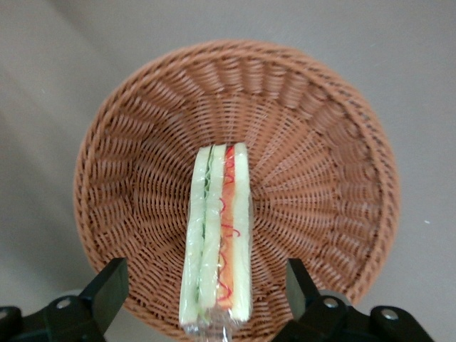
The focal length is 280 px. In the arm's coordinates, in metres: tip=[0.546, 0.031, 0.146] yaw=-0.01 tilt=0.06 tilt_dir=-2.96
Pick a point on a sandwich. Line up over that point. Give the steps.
Sandwich: pixel (217, 238)
Where the gripper would land: (218, 228)
Offset right in the image ≈ 0.000 m
Offset up in the image ≈ -0.006 m
Image right, in the arm's axes = (cos(yaw), sin(yaw)) = (cos(-0.01), sin(-0.01)) = (1.000, -0.010)
Image up, in the arm's axes = (-sin(yaw), cos(yaw)) = (0.010, 1.000)
Move = offset right * image right + offset up * image up = 0.000 * (1.000, -0.010) + (-0.006) * (0.010, 1.000) = (0.000, -0.006) m
New position = tip + move = (0.546, 0.031) + (0.000, -0.006) = (0.546, 0.025) m
Distance to move = sqrt(0.000^2 + (-0.006)^2) = 0.006 m
Lined up already (within 0.02 m)? 0.006 < 0.02, so yes
